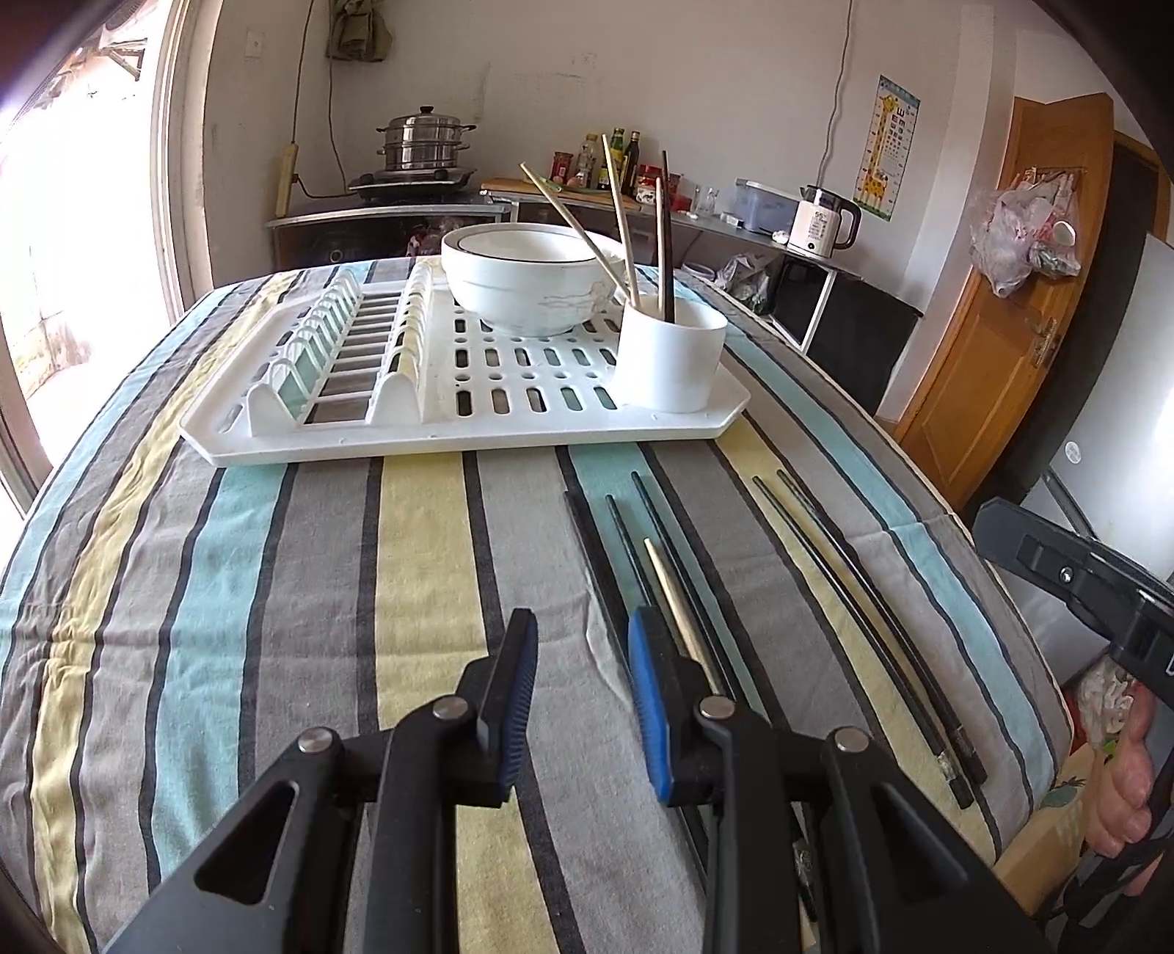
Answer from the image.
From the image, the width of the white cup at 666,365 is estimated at 6 centimeters.
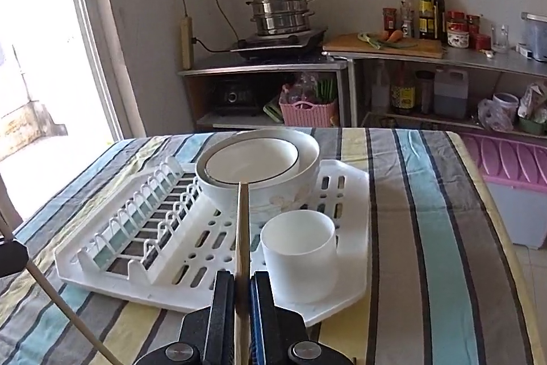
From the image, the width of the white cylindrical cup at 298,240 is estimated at 6 centimeters.
